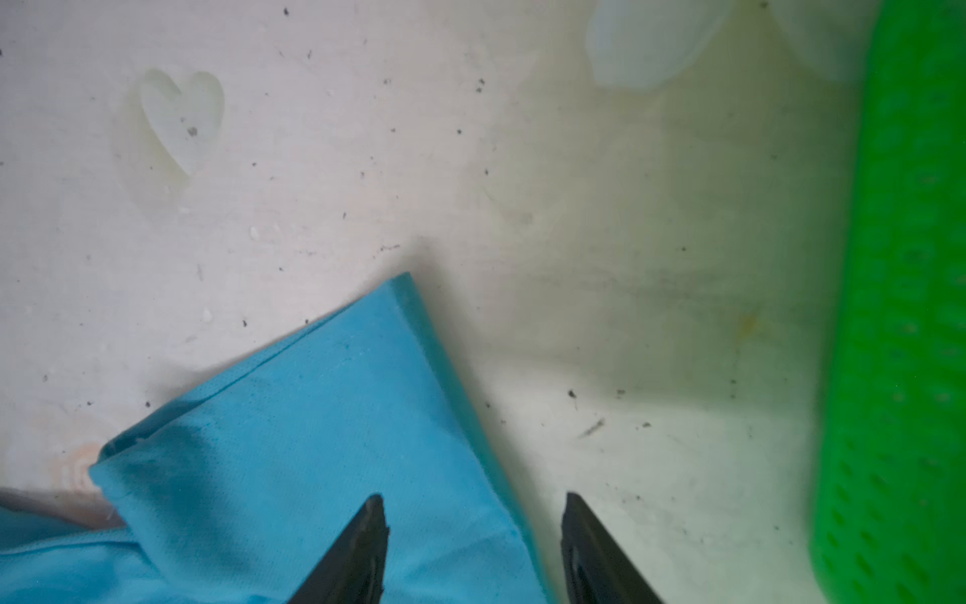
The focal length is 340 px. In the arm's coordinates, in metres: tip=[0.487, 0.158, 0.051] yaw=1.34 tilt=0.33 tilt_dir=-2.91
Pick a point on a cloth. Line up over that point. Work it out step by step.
Cloth: pixel (236, 481)
Going straight down, the gripper lands at: (483, 449)
Error right in the image ≈ -0.100 m
Error up in the image ≈ -0.017 m
Image right, in the arm's axes = (cos(yaw), sin(yaw)) = (cos(1.34), sin(1.34)) = (0.229, 0.973)
Image up, in the arm's axes = (-sin(yaw), cos(yaw)) = (-0.973, 0.229)
Move = error right × image right + error up × image up = -0.100 × (0.229, 0.973) + (-0.017) × (-0.973, 0.229) = (-0.006, -0.101) m
Target = tip + move = (0.487, 0.158) + (-0.006, -0.101) = (0.481, 0.057) m
Length of the move = √((-0.006)² + (-0.101)²) = 0.101 m
Lined up before the move (within 0.02 m)? 0.101 ≥ 0.02, so no
